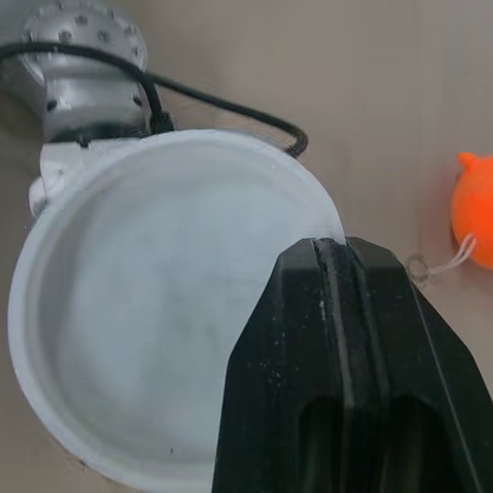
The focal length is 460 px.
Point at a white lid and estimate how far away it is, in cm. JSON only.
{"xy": [142, 273], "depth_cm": 10.6}
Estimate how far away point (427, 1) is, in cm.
43.8
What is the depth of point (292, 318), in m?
0.066
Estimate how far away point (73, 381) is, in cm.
9.2
